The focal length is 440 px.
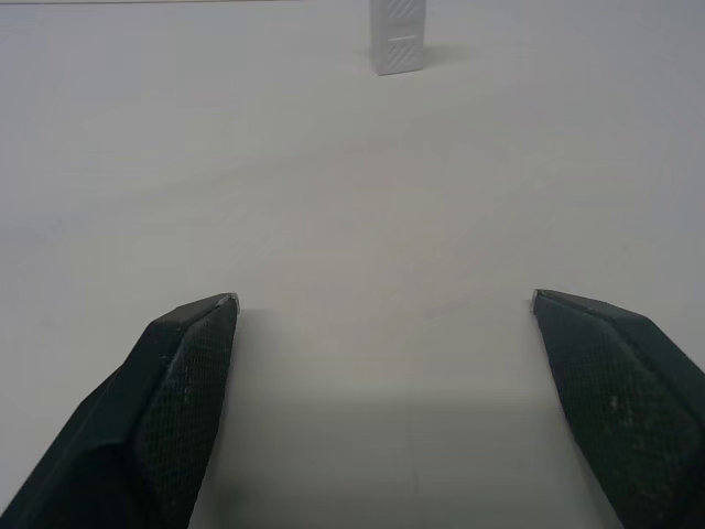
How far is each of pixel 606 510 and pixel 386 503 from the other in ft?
0.134

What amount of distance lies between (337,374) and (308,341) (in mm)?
10

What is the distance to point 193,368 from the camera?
73 millimetres

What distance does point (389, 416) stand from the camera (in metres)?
0.089

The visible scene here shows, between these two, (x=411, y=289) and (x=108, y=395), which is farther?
(x=411, y=289)

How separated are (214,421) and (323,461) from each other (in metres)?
0.022

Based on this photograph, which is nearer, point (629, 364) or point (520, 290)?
point (629, 364)

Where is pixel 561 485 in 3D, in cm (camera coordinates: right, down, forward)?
(3.9, 4.1, 8.1)

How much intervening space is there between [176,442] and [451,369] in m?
0.056

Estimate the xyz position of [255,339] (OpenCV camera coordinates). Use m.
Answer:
(-0.022, 0.017, 0.100)

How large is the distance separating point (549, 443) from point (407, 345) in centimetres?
3.4

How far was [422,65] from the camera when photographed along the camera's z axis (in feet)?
0.602

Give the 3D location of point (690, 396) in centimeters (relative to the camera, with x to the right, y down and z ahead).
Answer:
(4.6, 1.8, 5.8)

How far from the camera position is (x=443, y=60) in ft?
0.608

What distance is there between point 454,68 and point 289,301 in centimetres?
12.9

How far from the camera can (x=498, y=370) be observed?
0.094 metres

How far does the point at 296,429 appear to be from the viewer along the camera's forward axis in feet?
0.288

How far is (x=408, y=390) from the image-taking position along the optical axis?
9.1 centimetres

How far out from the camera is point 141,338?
0.071m

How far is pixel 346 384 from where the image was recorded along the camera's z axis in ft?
0.305
